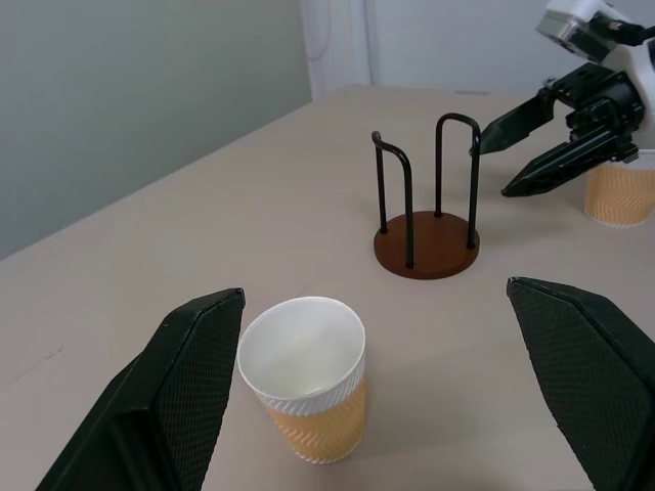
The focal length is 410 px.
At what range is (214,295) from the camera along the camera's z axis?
0.095 metres

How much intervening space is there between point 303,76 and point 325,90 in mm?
64

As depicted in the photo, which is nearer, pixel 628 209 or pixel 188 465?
pixel 188 465

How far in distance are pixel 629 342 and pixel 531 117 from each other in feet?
1.033

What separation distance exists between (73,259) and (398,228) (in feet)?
1.209

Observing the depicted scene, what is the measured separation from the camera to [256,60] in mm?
854

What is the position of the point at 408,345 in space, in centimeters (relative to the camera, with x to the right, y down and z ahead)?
(6.0, 7.3, 30.2)

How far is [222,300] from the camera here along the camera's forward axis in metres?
0.092

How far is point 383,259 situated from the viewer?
0.375 metres

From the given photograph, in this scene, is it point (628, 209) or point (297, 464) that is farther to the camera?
point (628, 209)

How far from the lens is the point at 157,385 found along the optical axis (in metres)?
0.062

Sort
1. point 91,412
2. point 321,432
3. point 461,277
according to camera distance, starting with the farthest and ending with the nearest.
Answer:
point 461,277
point 321,432
point 91,412

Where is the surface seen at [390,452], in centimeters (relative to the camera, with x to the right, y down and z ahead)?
(3.8, 12.4, 24.2)

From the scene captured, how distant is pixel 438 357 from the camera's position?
0.289 m

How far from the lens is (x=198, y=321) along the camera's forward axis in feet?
0.254

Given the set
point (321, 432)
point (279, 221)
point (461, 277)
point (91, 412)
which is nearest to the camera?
point (91, 412)

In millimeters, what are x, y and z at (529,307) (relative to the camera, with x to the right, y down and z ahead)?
(47, 14, 94)

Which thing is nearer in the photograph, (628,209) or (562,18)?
(562,18)

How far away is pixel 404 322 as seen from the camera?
320 mm

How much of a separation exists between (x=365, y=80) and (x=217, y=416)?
36.71 inches

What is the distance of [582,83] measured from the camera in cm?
29.0

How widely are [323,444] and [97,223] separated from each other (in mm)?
443

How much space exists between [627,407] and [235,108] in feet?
2.901
